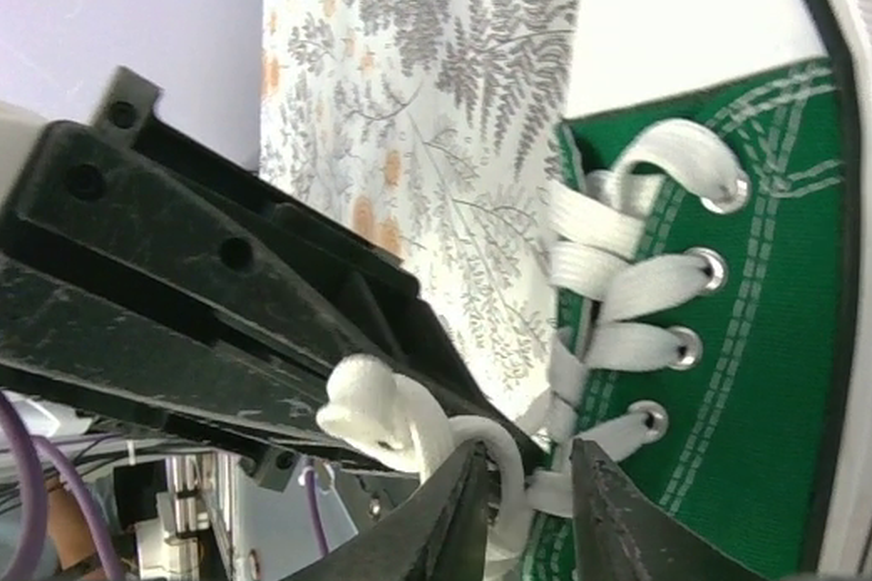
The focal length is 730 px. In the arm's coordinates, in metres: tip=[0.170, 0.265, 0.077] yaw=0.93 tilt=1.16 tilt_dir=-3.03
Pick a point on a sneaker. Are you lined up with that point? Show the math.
Sneaker: pixel (754, 196)
Spot straight below the gripper: (767, 411)
Error right in the image ≈ 0.025 m
Error up in the image ≈ 0.051 m
Image right, in the arm's axes = (cos(yaw), sin(yaw)) = (cos(0.93), sin(0.93)) = (0.598, 0.802)
Image up, in the arm's axes = (-sin(yaw), cos(yaw)) = (-0.802, 0.598)
Move = error right × image right + error up × image up = 0.025 × (0.598, 0.802) + 0.051 × (-0.802, 0.598) = (-0.026, 0.051) m
Goal = tip + move = (0.170, 0.265) + (-0.026, 0.051) = (0.144, 0.316) m
Length of the move = √((-0.026)² + 0.051²) = 0.057 m
Lined up (within 0.02 m)? 0.057 ≥ 0.02, so no
